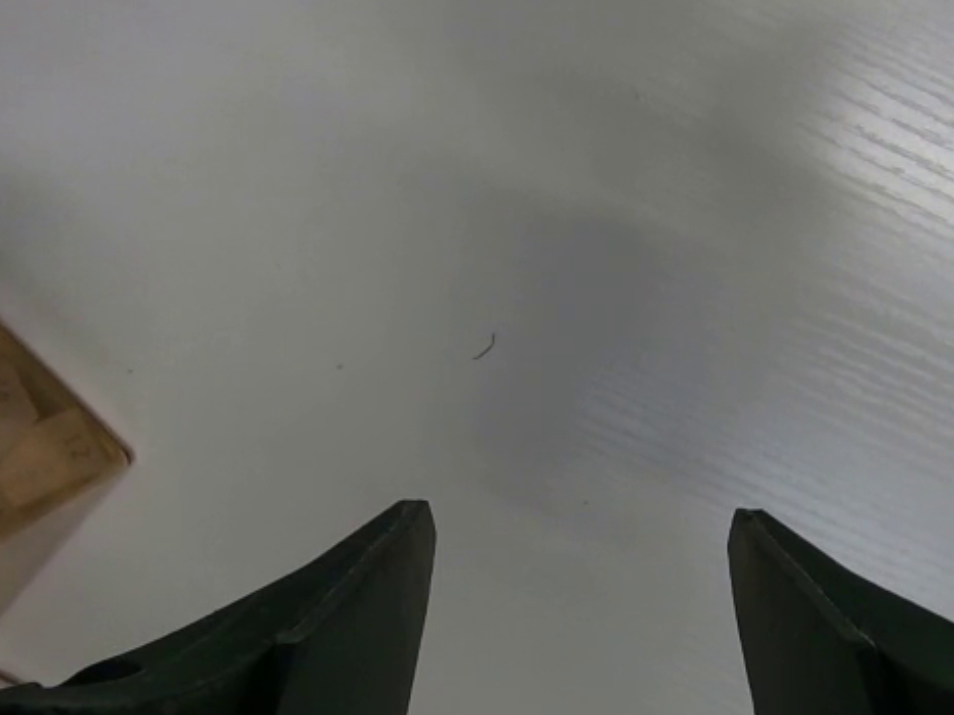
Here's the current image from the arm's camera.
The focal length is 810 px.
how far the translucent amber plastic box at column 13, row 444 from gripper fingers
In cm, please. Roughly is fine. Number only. 22
